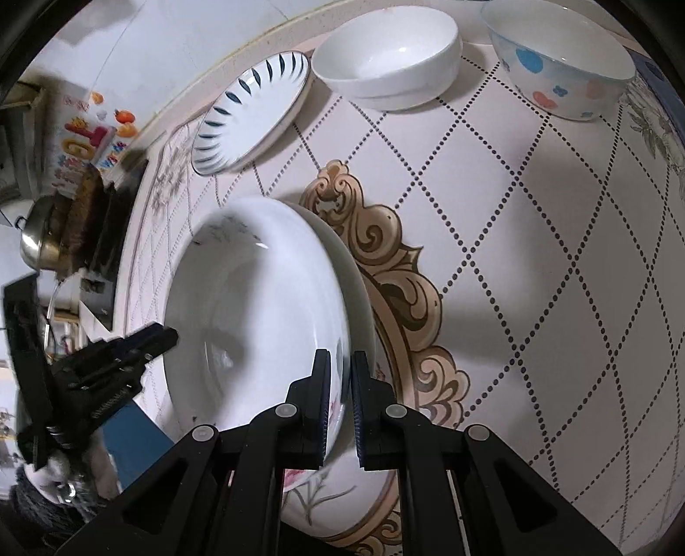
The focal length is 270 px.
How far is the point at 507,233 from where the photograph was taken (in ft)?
0.44

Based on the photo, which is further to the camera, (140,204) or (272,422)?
(140,204)

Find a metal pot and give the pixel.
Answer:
(39, 241)

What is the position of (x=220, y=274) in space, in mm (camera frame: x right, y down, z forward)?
(-90, -3, 185)

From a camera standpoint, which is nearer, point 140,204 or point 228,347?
point 228,347

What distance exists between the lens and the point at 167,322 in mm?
185

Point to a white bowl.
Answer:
(392, 49)

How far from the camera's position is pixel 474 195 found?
147 millimetres

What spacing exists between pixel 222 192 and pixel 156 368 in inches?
9.65

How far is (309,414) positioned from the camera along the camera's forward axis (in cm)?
7.6

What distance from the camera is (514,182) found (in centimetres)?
13.5

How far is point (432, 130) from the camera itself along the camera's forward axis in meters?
0.17

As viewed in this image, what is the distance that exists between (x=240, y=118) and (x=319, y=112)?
0.14 metres

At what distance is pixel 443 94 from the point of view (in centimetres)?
16.6

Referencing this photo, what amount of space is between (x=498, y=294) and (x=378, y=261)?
0.08 meters

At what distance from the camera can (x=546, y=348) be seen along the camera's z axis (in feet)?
0.37

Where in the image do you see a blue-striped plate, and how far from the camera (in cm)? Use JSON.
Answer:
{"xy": [253, 115], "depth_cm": 27.0}

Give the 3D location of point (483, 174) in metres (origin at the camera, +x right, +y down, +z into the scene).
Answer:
(0.089, -0.066, 0.145)

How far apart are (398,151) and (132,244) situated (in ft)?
1.63

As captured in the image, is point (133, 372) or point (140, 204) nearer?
point (133, 372)
